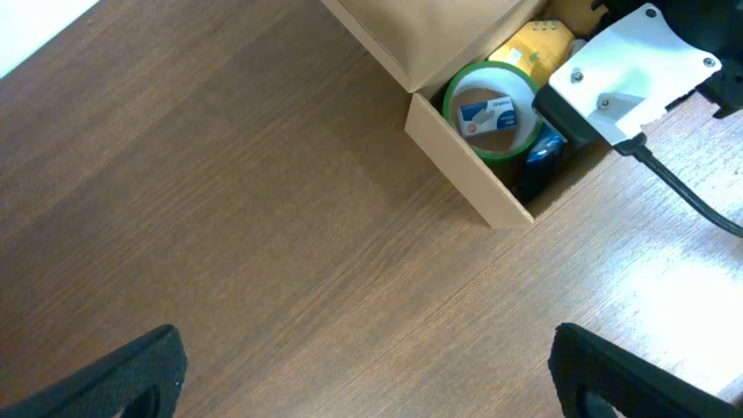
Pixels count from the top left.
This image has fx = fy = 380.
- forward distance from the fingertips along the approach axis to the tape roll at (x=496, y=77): 11.8 inches
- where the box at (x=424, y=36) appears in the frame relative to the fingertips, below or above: above
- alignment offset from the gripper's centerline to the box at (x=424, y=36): 1.6 inches to the right / 2.5 inches up
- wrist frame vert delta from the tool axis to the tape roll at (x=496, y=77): 1.1 inches up
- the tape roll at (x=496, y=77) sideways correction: 4.6 inches to the right
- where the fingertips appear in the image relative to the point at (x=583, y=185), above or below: below
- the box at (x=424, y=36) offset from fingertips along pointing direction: 9.7 inches
